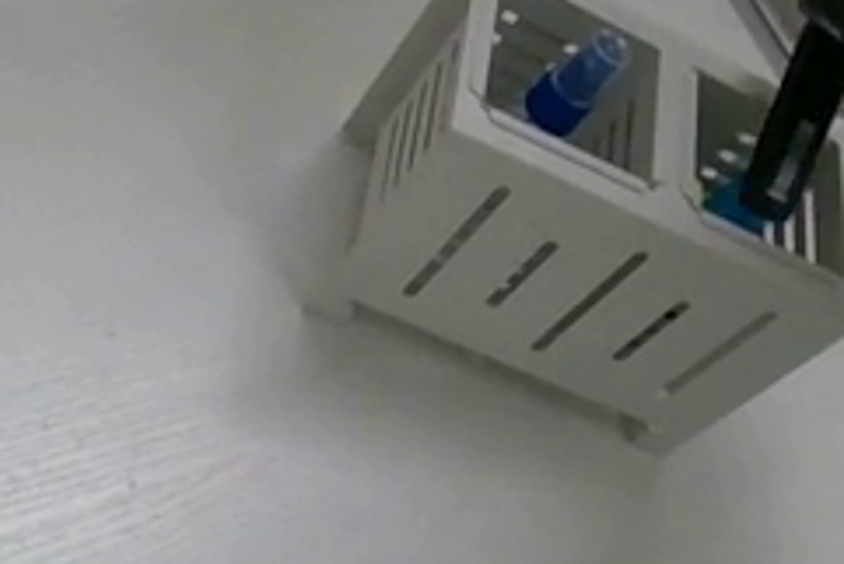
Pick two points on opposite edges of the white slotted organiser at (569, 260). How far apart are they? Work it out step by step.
Real size ≈ 15.0 cm
Opposite edges: (532, 376), (687, 42)
Size in the image = √((687 - 532)² + (376 - 42)²) = 368 px
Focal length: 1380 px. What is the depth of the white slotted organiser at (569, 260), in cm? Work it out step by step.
Distance from the camera = focal length · real size / size in the image = 1380 · 15.0 / 368 = 56.2 cm
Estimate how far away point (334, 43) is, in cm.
65.3
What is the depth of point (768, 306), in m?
0.537
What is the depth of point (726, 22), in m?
0.798
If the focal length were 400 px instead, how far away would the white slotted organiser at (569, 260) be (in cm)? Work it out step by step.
Distance from the camera = focal length · real size / size in the image = 400 · 15.0 / 368 = 16.3 cm
